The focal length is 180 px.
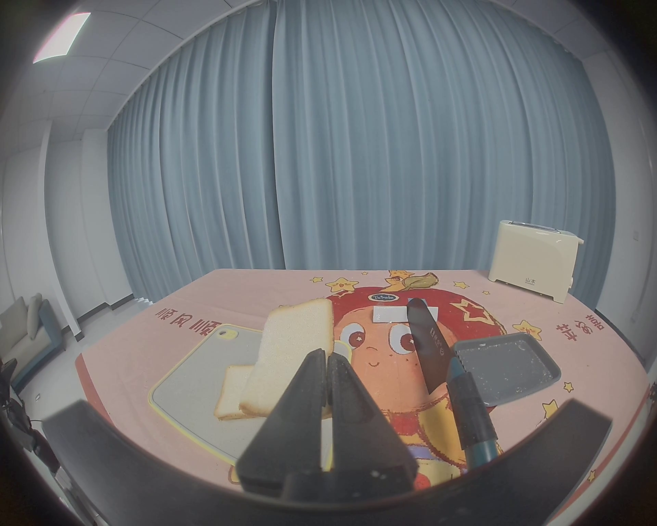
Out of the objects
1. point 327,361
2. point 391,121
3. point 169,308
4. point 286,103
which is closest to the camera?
point 327,361

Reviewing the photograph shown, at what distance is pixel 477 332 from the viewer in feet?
0.762

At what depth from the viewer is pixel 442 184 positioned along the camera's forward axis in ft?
2.678

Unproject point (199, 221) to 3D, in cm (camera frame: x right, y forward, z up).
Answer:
(-102.9, 121.8, 33.7)

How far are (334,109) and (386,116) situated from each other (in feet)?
0.931

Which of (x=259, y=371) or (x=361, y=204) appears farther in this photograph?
(x=361, y=204)

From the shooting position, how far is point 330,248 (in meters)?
1.075

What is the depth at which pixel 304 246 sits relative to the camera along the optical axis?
3.571 feet

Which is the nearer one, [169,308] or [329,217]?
[169,308]

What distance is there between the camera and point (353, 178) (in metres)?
0.894

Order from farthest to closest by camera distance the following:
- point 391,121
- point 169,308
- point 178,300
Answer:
point 391,121, point 178,300, point 169,308

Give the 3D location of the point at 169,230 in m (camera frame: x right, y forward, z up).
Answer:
(-1.476, 1.309, 0.304)

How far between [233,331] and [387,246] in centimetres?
87.9

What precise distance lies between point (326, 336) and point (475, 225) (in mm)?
1173

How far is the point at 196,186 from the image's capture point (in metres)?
1.129

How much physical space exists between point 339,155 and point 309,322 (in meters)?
0.987

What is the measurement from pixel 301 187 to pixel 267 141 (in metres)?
0.365

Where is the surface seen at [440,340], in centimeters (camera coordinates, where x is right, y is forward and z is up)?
(12.5, 16.8, -8.5)

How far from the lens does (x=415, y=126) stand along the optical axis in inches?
28.60

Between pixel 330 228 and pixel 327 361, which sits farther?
pixel 330 228

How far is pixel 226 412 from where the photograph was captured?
0.472ft

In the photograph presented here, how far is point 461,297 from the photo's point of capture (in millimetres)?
335

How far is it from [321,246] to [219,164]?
91.4 centimetres
